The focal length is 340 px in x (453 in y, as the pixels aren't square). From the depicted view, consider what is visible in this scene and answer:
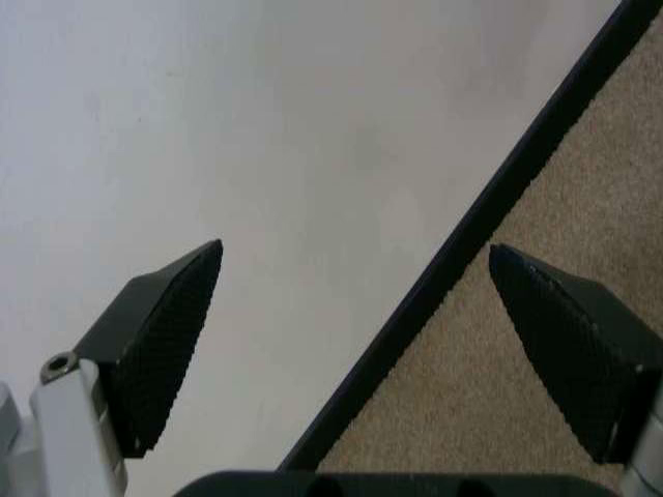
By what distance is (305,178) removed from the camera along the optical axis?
1.192 ft

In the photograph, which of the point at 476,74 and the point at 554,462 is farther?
the point at 476,74

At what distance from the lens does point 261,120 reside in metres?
0.332

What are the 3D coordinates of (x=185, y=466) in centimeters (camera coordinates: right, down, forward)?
(-18.7, 21.0, 43.5)

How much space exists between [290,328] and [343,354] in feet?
0.275

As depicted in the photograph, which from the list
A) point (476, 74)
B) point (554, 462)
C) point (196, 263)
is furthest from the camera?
point (476, 74)

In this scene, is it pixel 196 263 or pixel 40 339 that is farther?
pixel 40 339

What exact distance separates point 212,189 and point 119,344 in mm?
281

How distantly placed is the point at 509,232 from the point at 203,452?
0.454 metres

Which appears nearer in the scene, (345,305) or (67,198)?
(67,198)

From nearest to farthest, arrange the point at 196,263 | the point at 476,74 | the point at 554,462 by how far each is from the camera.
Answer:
the point at 196,263 → the point at 554,462 → the point at 476,74

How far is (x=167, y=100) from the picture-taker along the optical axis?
30.4 cm

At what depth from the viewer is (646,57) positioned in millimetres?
409

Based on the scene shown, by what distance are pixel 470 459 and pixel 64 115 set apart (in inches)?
18.06

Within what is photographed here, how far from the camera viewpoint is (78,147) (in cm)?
29.5

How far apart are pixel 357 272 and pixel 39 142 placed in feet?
1.076

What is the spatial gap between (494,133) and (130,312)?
43.8cm

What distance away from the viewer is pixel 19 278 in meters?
0.313

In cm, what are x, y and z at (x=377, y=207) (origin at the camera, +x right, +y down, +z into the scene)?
(5.8, -3.9, 40.0)

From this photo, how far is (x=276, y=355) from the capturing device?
1.384 feet

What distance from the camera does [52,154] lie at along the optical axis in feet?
0.955

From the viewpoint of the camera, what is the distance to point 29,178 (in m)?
0.291

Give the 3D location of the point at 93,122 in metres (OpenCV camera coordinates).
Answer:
(-0.208, -0.085, 0.293)
